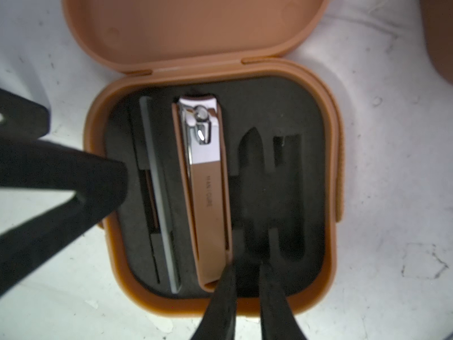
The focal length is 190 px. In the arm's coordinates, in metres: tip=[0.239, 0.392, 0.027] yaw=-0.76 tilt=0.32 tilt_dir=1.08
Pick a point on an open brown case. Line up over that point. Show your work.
Open brown case: pixel (183, 306)
Spot straight below the gripper: (246, 275)
Gap right in the picture ≈ -0.032 m
Gap up in the picture ≈ -0.017 m
Picture right, in the arm's axes = (cos(yaw), sin(yaw)) = (cos(-0.76), sin(-0.76)) = (0.725, -0.689)
Picture up, in the arm's axes = (-sin(yaw), cos(yaw)) = (0.689, 0.725)
Move = gap right × picture right + gap up × picture up = -0.032 × (0.725, -0.689) + (-0.017) × (0.689, 0.725) = (-0.035, 0.010) m
Target = tip + move = (0.239, 0.392) + (-0.035, 0.010) = (0.204, 0.402) m
Length of the move = √((-0.035)² + 0.010²) = 0.036 m
Lined up before moving (within 0.02 m)? 0.036 ≥ 0.02, so no
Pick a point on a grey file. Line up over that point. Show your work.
Grey file: pixel (158, 191)
Spot straight below the gripper: (246, 275)
Gap right in the picture ≈ -0.040 m
Gap up in the picture ≈ 0.041 m
Picture right, in the arm's axes = (cos(yaw), sin(yaw)) = (cos(-0.76), sin(-0.76)) = (0.725, -0.689)
Picture up, in the arm's axes = (-sin(yaw), cos(yaw)) = (0.689, 0.725)
Move = gap right × picture right + gap up × picture up = -0.040 × (0.725, -0.689) + 0.041 × (0.689, 0.725) = (-0.001, 0.057) m
Target = tip + move = (0.239, 0.392) + (-0.001, 0.057) = (0.238, 0.449) m
Length of the move = √((-0.001)² + 0.057²) = 0.057 m
Lined up before moving (within 0.02 m)? 0.057 ≥ 0.02, so no
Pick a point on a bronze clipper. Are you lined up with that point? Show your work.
Bronze clipper: pixel (209, 191)
Spot straight below the gripper: (246, 275)
Gap right in the picture ≈ -0.017 m
Gap up in the picture ≈ 0.042 m
Picture right, in the arm's axes = (cos(yaw), sin(yaw)) = (cos(-0.76), sin(-0.76)) = (0.725, -0.689)
Picture up, in the arm's axes = (-sin(yaw), cos(yaw)) = (0.689, 0.725)
Move = gap right × picture right + gap up × picture up = -0.017 × (0.725, -0.689) + 0.042 × (0.689, 0.725) = (0.017, 0.042) m
Target = tip + move = (0.239, 0.392) + (0.017, 0.042) = (0.256, 0.434) m
Length of the move = √(0.017² + 0.042²) = 0.045 m
Lined up (within 0.02 m)? 0.045 ≥ 0.02, so no
